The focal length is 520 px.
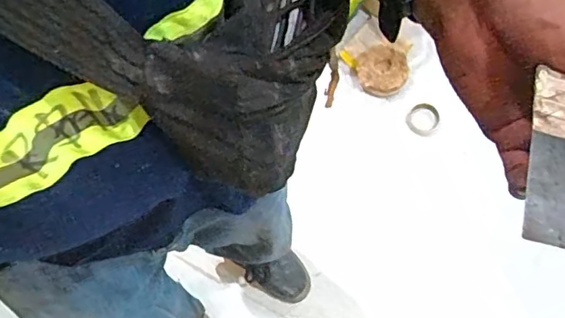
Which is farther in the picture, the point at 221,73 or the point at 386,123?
the point at 386,123

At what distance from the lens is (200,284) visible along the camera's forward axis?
1302mm

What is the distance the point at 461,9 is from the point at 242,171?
165 millimetres

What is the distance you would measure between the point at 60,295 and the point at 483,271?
0.965 metres

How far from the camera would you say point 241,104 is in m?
0.308

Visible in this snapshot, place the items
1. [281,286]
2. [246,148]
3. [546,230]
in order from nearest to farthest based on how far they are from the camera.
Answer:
[546,230] < [246,148] < [281,286]

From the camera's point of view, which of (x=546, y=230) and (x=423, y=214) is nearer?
(x=546, y=230)

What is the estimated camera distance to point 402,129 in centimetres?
142.5

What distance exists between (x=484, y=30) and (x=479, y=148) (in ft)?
3.582

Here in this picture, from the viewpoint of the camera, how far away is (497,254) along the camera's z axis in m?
1.218

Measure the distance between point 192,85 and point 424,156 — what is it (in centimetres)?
118.4

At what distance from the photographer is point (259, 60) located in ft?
1.013

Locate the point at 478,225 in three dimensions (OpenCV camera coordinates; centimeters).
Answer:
(49.4, 16.6, 125.8)

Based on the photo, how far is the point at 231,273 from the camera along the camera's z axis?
1309mm

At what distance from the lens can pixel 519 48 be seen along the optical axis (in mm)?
254

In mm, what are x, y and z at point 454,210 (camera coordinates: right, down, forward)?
(448, 132, 1306)

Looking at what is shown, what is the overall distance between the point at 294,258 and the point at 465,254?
1.408ft

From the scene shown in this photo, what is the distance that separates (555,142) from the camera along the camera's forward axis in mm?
227

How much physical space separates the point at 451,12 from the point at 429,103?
3.761 ft

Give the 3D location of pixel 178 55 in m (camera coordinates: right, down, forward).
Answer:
(-0.049, -0.049, 0.269)

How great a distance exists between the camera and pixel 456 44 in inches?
11.12

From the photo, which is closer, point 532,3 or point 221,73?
point 532,3

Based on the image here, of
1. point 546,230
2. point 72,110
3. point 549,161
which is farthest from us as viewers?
point 72,110
